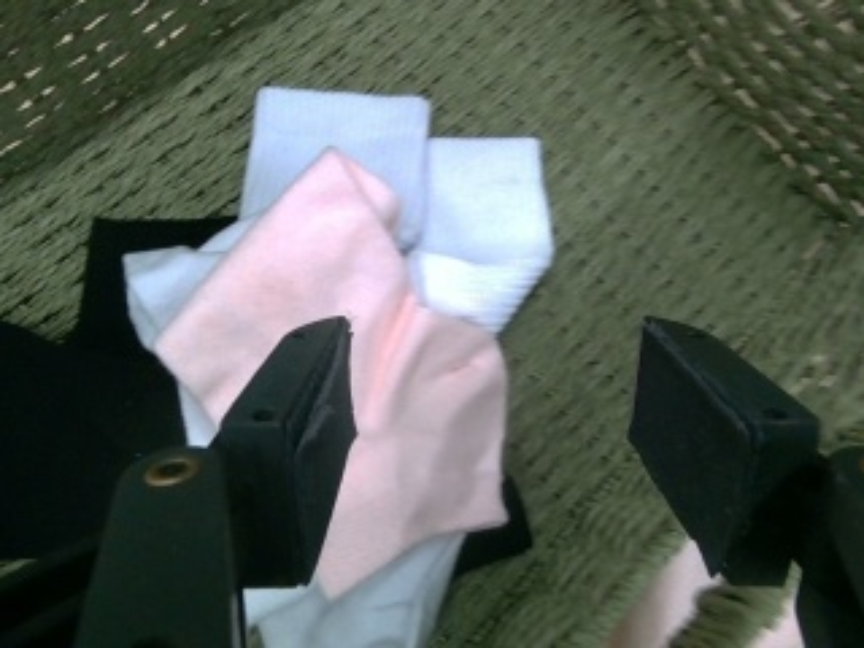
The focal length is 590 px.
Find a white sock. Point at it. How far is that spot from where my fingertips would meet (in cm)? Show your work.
Where the fingertips would meet: at (487, 363), depth ~ 11.4 cm
White sock: at (481, 252), depth ~ 23.1 cm
Ahead = object depth - fingertip depth = 23.1 - 11.4 = 11.7 cm
Right of the fingertips ~ 0.8 cm
Down from the fingertips ~ -3.6 cm
Total distance = sqrt(ahead**2 + right**2 + down**2) = sqrt(11.7**2 + 0.8**2 + (-3.6)**2) = 12.3 cm
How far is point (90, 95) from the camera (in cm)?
22.3
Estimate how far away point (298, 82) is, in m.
0.25
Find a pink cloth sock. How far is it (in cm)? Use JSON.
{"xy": [311, 268], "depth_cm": 18.0}
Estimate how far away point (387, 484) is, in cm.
18.2
